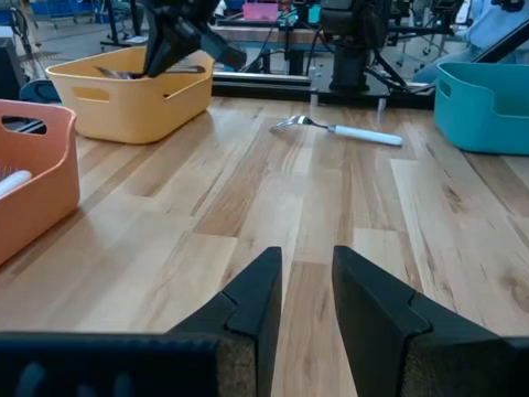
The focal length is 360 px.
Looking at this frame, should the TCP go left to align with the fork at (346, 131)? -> No.
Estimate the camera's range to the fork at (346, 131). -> 17.9 inches or so.
